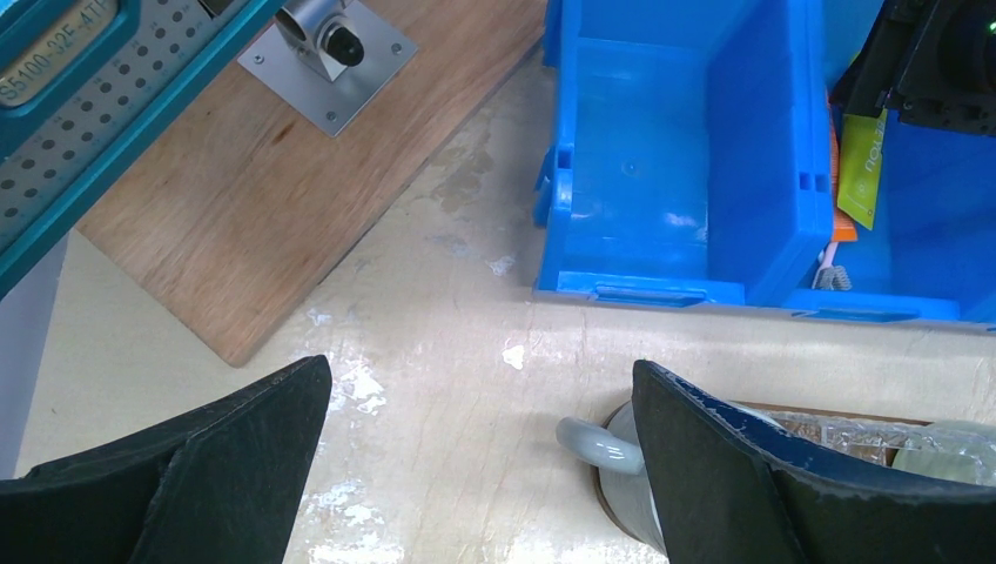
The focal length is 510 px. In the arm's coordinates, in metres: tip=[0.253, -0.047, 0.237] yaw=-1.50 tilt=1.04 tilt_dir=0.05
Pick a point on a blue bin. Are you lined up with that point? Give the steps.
Blue bin: pixel (682, 206)
Going straight down, the gripper lands at: (476, 380)
Error right in the picture: about 0.160 m
Error up in the picture: about 0.138 m
Picture right, in the arm's axes = (cos(yaw), sin(yaw)) = (cos(-1.50), sin(-1.50)) = (0.071, -0.997)
Picture up, in the arm's axes = (-sin(yaw), cos(yaw)) = (0.997, 0.071)
Move = error right * picture right + error up * picture up = 0.160 * (0.071, -0.997) + 0.138 * (0.997, 0.071) = (0.149, -0.150) m
Goal = tip + move = (0.253, -0.047) + (0.149, -0.150) = (0.402, -0.197) m
Length of the move = sqrt(0.149^2 + (-0.150)^2) = 0.211 m
Lined up (within 0.02 m)? 0.211 >= 0.02, so no
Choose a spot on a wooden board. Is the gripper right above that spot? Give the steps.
Wooden board: pixel (243, 205)
Going straight down, the gripper lands at: (476, 380)
Error right in the picture: about -0.175 m
Error up in the picture: about 0.124 m
Picture right, in the arm's axes = (cos(yaw), sin(yaw)) = (cos(-1.50), sin(-1.50)) = (0.071, -0.997)
Picture up, in the arm's axes = (-sin(yaw), cos(yaw)) = (0.997, 0.071)
Move = error right * picture right + error up * picture up = -0.175 * (0.071, -0.997) + 0.124 * (0.997, 0.071) = (0.111, 0.183) m
Goal = tip + move = (0.253, -0.047) + (0.111, 0.183) = (0.364, 0.136) m
Length of the move = sqrt(0.111^2 + 0.183^2) = 0.214 m
Lined up (within 0.02 m)? 0.214 >= 0.02, so no
